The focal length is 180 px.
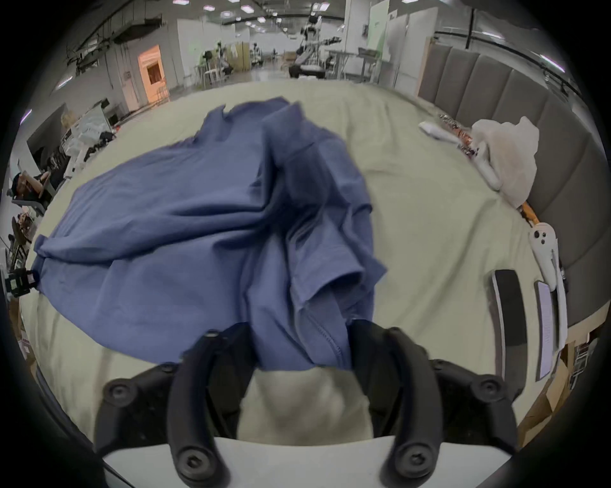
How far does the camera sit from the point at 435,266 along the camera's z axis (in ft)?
0.430

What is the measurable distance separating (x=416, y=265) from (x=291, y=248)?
0.340 ft

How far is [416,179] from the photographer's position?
192 millimetres

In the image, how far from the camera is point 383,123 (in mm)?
280

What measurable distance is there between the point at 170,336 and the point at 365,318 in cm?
15.0

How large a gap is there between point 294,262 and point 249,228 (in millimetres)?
51

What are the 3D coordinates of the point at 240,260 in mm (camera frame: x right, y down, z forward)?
(-52, 13, 138)

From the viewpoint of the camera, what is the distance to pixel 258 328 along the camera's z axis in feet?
0.346

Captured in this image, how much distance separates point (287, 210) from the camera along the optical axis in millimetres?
150

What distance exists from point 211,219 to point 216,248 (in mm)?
31

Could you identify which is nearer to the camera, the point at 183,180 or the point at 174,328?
the point at 174,328

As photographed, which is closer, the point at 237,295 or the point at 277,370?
the point at 277,370

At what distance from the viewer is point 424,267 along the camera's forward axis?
5.13 inches

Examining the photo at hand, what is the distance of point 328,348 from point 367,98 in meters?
0.598

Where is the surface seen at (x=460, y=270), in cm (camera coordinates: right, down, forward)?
(14.6, 2.5, 12.9)

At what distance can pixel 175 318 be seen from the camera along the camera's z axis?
0.112 metres

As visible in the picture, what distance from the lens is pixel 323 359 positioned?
9.5 centimetres

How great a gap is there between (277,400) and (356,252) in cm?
11.3

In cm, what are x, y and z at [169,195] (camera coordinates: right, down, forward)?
(-15.4, -5.5, 16.2)

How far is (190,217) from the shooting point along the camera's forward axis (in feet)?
0.484

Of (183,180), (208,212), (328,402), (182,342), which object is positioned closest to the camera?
(328,402)

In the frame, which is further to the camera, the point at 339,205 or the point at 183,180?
the point at 183,180

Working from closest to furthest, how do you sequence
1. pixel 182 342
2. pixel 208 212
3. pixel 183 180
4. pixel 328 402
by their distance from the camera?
pixel 328 402 → pixel 182 342 → pixel 208 212 → pixel 183 180
